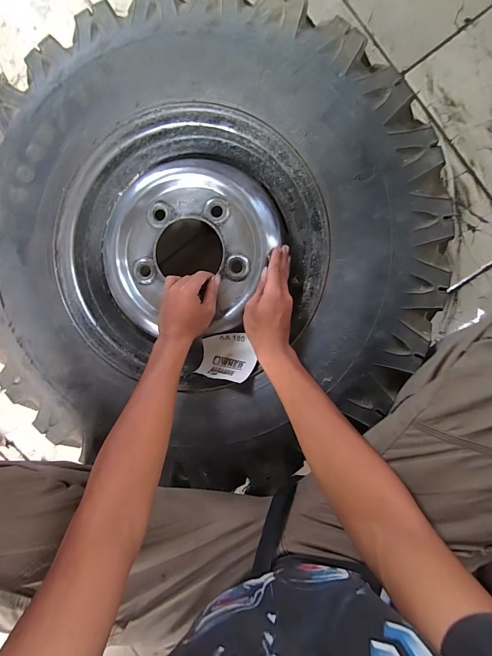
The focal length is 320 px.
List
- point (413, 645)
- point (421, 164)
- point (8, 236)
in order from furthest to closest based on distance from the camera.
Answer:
point (8, 236) → point (421, 164) → point (413, 645)

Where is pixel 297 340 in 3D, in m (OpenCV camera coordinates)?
(0.081, 0.020, 0.501)

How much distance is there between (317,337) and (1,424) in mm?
771

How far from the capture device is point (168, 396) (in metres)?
0.433

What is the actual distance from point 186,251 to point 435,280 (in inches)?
18.93

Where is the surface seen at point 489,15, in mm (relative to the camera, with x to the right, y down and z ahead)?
(435, -559, 564)

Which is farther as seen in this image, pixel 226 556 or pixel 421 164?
pixel 421 164

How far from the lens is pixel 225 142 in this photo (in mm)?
519

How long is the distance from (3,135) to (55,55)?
5.57 inches

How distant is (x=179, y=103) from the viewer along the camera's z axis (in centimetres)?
47.7

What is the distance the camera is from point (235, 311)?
0.521 meters

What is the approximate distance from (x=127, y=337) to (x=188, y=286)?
174mm

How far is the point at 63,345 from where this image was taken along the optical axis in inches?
20.59

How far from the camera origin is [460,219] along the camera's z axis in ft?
2.046

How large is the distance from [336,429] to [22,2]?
3.282ft

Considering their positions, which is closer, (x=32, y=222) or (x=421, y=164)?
(x=421, y=164)

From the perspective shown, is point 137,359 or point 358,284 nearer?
point 358,284

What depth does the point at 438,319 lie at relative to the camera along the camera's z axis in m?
0.652

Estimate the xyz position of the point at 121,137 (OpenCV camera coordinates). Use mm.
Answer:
(-197, -301, 502)

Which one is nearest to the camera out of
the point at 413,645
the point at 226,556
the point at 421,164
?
the point at 413,645

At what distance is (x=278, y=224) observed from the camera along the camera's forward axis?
0.510 meters

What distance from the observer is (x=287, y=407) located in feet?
1.394

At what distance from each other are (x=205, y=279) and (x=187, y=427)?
9.22 inches
